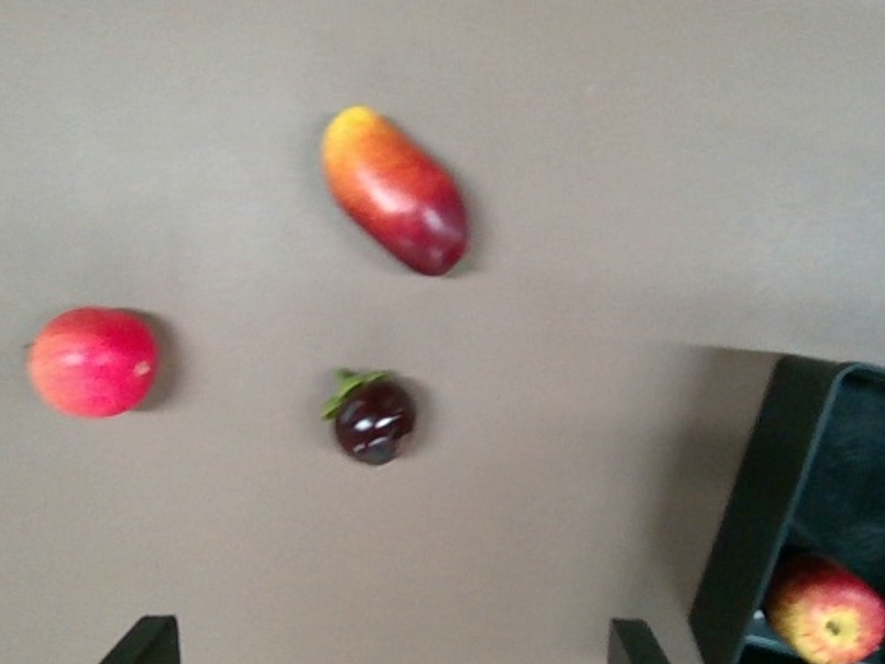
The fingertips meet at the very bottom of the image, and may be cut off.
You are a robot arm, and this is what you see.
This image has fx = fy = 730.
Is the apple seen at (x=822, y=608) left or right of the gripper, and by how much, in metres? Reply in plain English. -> The lateral offset of the apple seen at (x=822, y=608) from the gripper fingertips is 0.264 m right.
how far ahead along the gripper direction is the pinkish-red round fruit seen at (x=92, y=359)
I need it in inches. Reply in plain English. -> Projected onto the approach axis, the distance from the fingertips to the pinkish-red round fruit seen at (x=92, y=359) comes to 12.3 in.
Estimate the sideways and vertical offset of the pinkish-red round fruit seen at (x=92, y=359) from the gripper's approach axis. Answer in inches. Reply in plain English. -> The sideways and vertical offset from the gripper's axis to the pinkish-red round fruit seen at (x=92, y=359) is 8.5 in left and 1.9 in up.
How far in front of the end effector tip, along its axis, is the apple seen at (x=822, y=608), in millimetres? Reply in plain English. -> The approach-axis offset between the TCP and the apple seen at (x=822, y=608) is 307 mm.
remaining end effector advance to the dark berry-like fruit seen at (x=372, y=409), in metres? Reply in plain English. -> The along-axis distance from the fingertips to the dark berry-like fruit seen at (x=372, y=409) works out to 0.324 m.
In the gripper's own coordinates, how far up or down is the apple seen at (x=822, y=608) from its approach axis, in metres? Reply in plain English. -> For the arm to point straight at the apple seen at (x=822, y=608), its up/down shift in the gripper frame is 0.116 m down.
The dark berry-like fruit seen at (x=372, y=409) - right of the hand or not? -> Nope
